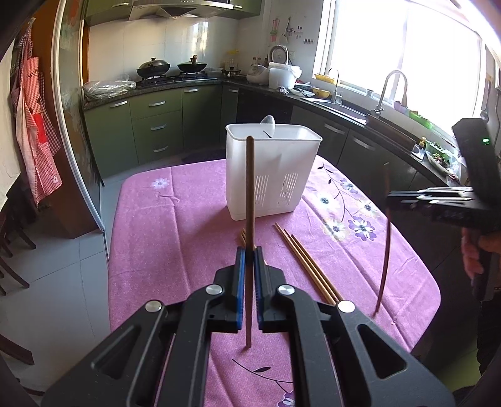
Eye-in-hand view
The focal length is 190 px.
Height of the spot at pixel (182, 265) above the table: 0 cm
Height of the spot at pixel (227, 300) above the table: 17 cm
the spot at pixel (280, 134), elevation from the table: 14 cm
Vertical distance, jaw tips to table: 14 cm
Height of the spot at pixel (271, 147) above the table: 14 cm
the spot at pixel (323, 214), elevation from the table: 0 cm
